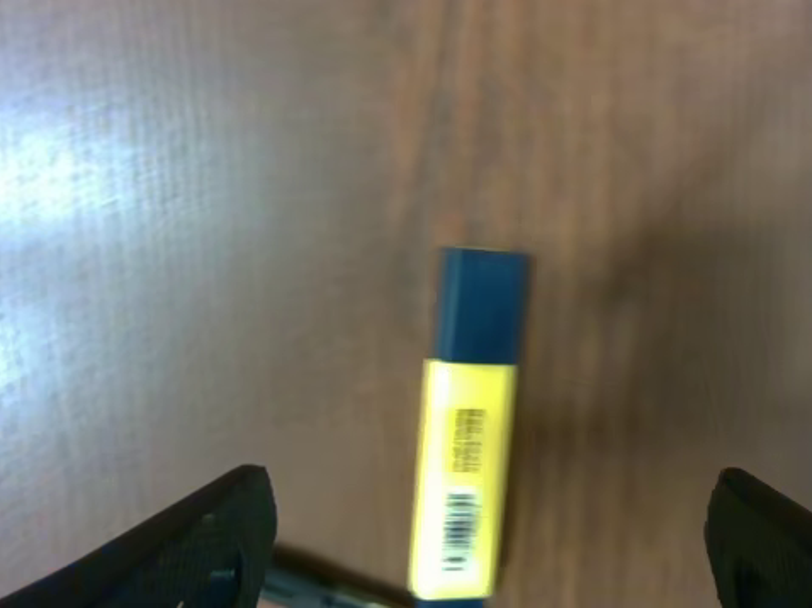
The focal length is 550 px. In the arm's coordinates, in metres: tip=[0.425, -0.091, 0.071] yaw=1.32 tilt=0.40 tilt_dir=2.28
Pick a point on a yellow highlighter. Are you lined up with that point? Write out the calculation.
Yellow highlighter: pixel (468, 456)
Spot straight below the gripper: (429, 389)
Offset right in the picture ≈ 0.011 m
Offset up in the picture ≈ -0.020 m
Picture right, in the arm's axes = (cos(yaw), sin(yaw)) = (cos(1.32), sin(1.32)) = (0.248, 0.969)
Picture up, in the arm's axes = (-sin(yaw), cos(yaw)) = (-0.969, 0.248)
Move = offset right × picture right + offset up × picture up = 0.011 × (0.248, 0.969) + (-0.020) × (-0.969, 0.248) = (0.022, 0.006) m
Target = tip + move = (0.425, -0.091) + (0.022, 0.006) = (0.447, -0.085) m
Distance to move = √(0.022² + 0.006²) = 0.023 m
Lined up (within 0.02 m)? 0.023 ≥ 0.02, so no
